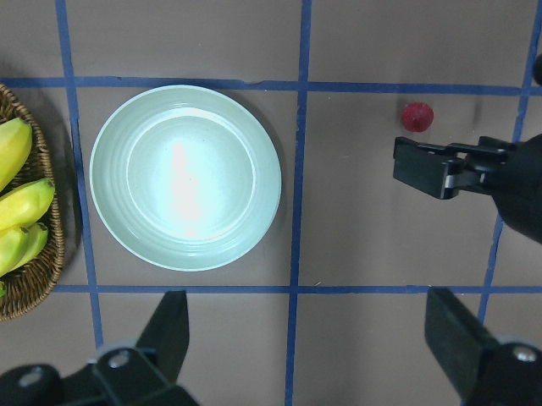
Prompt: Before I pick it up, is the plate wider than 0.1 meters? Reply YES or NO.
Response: YES

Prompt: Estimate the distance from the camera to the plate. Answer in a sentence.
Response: The camera is 0.441 meters from the plate.

